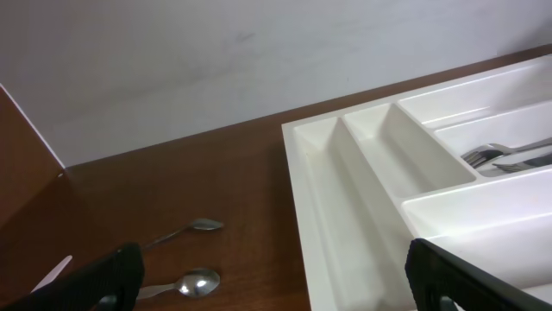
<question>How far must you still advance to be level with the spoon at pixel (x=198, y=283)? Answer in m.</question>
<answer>~0.125 meters</answer>
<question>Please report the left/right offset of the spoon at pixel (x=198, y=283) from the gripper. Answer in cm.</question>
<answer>7.9 centimeters to the left</answer>
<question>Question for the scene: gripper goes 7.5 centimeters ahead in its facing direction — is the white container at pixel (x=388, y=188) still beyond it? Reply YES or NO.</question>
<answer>YES</answer>
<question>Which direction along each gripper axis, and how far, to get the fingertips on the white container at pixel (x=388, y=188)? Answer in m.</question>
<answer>0.111 meters to the right, 0.079 meters down and 0.165 meters forward</answer>
